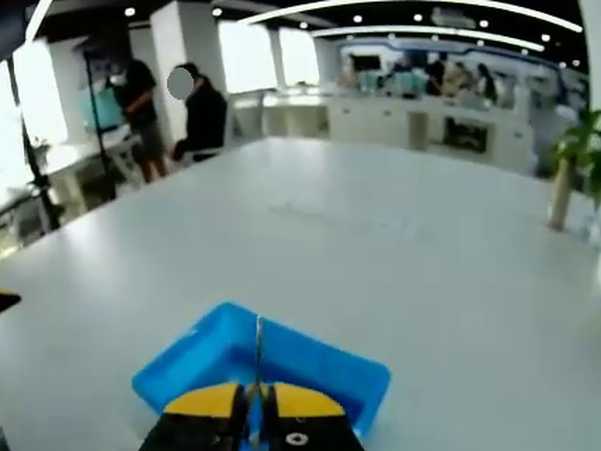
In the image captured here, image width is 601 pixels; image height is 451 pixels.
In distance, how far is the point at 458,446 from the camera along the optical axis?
171 millimetres

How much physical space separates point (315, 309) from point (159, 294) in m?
0.209

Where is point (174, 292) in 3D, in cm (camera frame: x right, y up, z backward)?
(-16.6, -9.1, -36.5)

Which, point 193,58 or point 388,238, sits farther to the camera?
point 193,58

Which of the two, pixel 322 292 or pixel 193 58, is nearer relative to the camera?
pixel 322 292

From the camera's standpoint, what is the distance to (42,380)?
209 mm

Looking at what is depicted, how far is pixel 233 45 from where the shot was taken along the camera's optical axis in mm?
4281

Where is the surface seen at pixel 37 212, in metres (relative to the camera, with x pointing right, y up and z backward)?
(-1.894, 0.117, -1.537)

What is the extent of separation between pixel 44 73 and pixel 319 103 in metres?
3.579

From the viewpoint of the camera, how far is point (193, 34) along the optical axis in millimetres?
3009

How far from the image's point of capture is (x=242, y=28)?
4311 mm

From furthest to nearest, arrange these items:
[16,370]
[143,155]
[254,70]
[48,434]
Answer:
[254,70] > [143,155] > [16,370] > [48,434]

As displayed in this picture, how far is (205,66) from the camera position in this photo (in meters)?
3.324

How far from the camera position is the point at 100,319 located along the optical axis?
0.310 meters

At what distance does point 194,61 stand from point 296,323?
380.4 cm

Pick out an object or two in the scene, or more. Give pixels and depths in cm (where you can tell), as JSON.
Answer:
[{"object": "tweezers", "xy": [257, 357]}, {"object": "container", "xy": [341, 373], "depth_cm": 21.7}]

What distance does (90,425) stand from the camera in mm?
180

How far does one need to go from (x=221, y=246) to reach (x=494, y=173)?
2.610ft
